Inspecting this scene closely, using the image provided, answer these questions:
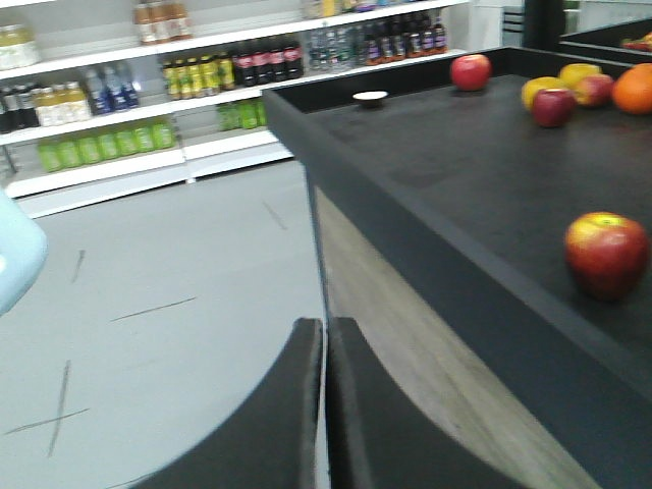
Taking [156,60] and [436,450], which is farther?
[156,60]

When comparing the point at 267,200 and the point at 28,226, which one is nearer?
the point at 28,226

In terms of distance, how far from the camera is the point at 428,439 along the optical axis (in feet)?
0.232

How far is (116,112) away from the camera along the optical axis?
108.69 inches

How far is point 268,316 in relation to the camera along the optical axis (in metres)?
1.712

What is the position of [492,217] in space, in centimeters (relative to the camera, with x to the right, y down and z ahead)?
(23.3, -1.8, 69.6)

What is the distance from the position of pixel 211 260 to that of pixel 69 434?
0.877 meters

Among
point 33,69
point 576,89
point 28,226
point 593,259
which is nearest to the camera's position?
point 28,226

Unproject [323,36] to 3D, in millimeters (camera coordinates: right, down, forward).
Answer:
(4, -1172, 3051)

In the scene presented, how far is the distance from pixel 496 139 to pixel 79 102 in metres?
2.335

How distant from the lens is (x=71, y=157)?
9.292ft

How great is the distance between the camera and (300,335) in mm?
107

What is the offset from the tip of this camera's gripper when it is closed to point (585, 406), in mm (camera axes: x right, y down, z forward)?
(192, 99, 252)

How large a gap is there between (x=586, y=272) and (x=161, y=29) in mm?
2745

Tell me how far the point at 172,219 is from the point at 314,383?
2.524 meters

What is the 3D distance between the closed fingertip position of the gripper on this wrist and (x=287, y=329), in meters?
1.552

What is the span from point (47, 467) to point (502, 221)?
4.122ft

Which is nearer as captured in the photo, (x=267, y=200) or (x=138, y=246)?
(x=138, y=246)

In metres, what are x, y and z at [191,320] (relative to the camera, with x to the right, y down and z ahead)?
(-0.453, 0.310, 1.745)

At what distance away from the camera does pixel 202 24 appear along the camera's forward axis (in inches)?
117.67

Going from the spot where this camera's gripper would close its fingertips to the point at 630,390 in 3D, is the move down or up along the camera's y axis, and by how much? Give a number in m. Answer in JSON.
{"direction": "down", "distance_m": 0.072}

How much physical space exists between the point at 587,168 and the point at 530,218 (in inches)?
8.07

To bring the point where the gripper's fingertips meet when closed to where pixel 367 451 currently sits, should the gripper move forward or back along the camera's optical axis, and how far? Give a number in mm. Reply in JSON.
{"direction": "back", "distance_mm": 54}

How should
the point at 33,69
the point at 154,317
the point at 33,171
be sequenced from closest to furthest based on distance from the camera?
the point at 154,317
the point at 33,69
the point at 33,171

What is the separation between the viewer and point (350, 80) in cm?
130.9

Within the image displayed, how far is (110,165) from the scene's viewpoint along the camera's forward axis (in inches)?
111.28

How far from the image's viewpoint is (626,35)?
4.997ft
